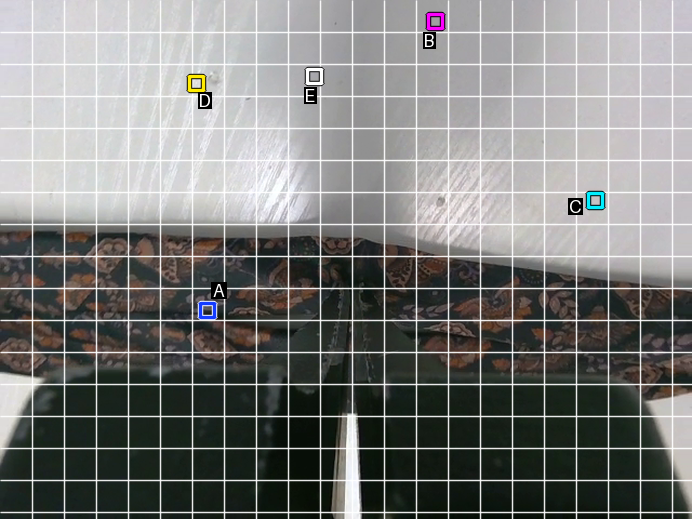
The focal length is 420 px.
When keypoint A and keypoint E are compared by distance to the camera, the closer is keypoint E.
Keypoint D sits 139 millimetres from the camera.
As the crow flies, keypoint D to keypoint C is 149 millimetres.
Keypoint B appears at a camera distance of 129 millimetres.
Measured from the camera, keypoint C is 153 millimetres away.
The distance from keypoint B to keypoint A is 133 millimetres.
